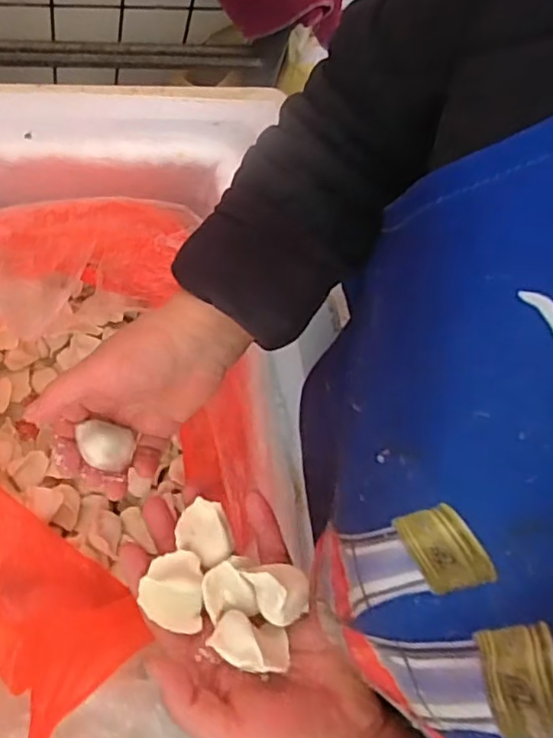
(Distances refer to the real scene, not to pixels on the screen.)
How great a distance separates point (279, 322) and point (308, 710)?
8.00 inches

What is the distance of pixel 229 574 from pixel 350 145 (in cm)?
26.3

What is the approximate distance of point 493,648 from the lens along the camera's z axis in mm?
223

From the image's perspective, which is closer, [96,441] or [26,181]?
[96,441]

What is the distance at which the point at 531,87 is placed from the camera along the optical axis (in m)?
0.174

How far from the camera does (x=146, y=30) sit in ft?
2.404

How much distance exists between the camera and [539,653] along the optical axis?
0.680 ft

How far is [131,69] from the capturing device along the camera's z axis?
66.3cm

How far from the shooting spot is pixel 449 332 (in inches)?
8.17

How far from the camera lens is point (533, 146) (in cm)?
17.7

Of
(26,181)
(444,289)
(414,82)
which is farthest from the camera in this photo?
(26,181)

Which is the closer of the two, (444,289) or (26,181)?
(444,289)

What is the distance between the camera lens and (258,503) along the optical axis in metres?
0.398

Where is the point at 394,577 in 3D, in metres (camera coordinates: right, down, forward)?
(0.036, 0.069, 0.252)

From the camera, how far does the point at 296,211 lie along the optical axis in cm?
36.1

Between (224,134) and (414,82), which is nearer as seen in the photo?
(414,82)

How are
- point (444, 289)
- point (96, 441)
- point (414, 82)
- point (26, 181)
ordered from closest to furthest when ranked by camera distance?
point (444, 289), point (414, 82), point (96, 441), point (26, 181)

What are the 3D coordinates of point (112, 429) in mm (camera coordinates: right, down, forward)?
(-123, 39, 427)

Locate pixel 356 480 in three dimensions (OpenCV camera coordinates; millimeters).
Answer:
(26, 39, 269)

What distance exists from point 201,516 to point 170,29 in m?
0.665

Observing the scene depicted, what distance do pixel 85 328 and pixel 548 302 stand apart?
487 mm

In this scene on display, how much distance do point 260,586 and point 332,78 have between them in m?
0.301

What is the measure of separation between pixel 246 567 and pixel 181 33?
2.287ft
